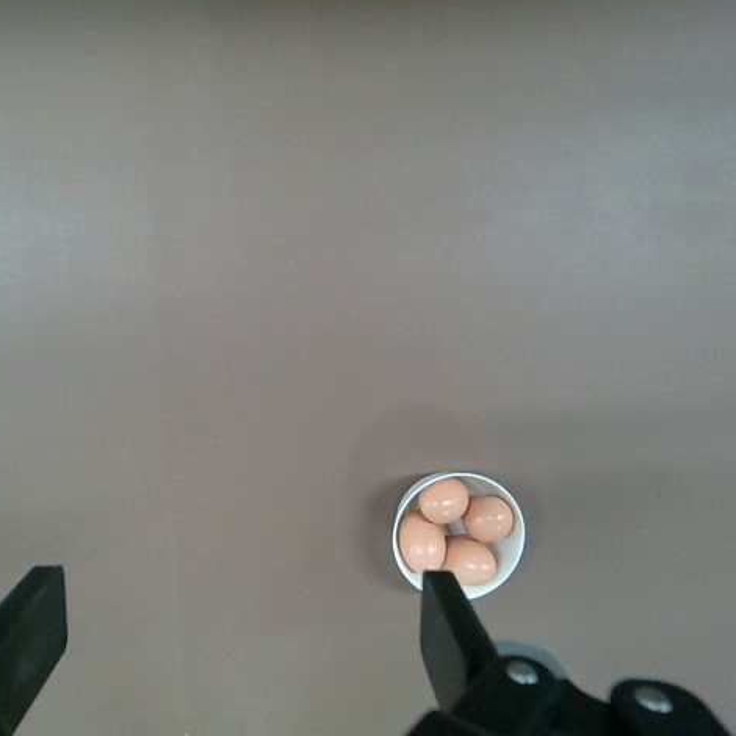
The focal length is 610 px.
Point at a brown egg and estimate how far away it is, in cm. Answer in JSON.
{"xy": [470, 562], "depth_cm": 52.0}
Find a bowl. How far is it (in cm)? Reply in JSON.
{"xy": [509, 548], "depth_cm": 54.9}
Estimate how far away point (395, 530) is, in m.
0.553
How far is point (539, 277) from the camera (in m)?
0.559
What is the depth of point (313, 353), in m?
0.565
